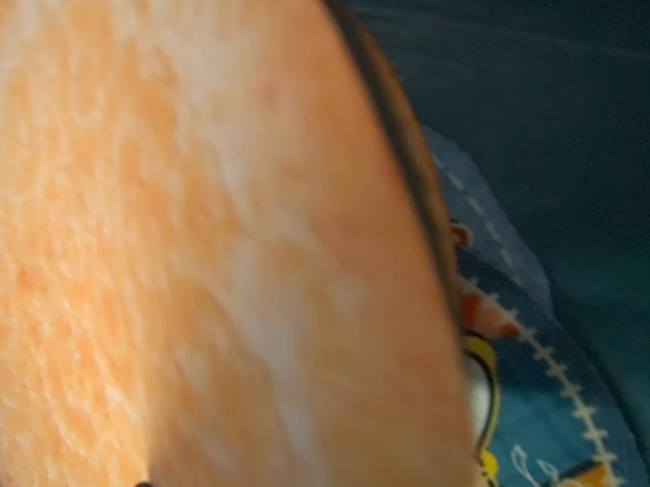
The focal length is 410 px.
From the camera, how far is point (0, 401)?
11.3 cm

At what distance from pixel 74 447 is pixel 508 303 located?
0.119m

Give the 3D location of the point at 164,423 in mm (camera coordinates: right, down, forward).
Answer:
(-34, 35, 79)

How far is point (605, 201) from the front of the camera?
0.346 ft

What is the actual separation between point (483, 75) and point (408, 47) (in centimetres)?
1.8

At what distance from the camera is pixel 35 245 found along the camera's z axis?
0.302 feet

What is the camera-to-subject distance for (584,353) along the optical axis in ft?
0.363

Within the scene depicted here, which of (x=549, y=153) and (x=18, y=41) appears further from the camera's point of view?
(x=549, y=153)

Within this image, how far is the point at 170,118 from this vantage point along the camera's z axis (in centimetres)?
5.8

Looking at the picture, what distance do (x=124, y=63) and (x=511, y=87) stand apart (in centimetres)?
8.5

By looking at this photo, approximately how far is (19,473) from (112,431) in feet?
0.189

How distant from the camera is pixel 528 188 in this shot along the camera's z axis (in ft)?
0.357

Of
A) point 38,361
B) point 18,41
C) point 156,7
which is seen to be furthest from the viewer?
point 38,361

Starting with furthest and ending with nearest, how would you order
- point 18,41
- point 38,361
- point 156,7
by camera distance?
point 38,361 → point 18,41 → point 156,7

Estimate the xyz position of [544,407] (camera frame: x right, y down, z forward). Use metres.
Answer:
(0.052, 0.038, 0.112)

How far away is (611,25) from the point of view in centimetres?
10.0

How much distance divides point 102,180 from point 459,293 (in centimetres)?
8.7

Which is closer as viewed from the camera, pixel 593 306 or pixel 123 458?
pixel 123 458

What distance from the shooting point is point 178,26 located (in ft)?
0.182

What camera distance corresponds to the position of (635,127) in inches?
4.02

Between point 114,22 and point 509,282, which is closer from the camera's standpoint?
point 114,22

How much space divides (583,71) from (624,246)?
3.6 cm

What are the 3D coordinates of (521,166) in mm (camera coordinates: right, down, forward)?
(43, -16, 109)
